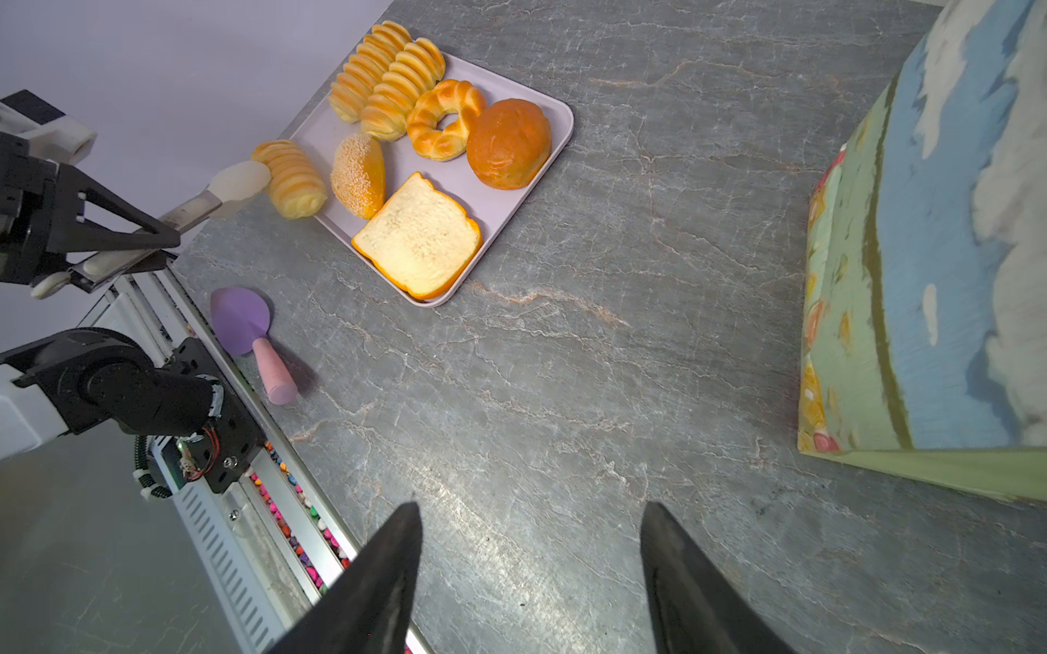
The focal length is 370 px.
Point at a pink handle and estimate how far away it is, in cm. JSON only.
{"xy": [281, 389], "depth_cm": 37.5}
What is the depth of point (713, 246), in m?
0.334
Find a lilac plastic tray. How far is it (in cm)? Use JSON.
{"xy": [492, 205], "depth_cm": 41.0}
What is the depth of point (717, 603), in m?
0.062
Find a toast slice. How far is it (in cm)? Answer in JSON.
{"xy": [420, 239], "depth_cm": 39.7}
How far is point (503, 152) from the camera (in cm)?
37.7
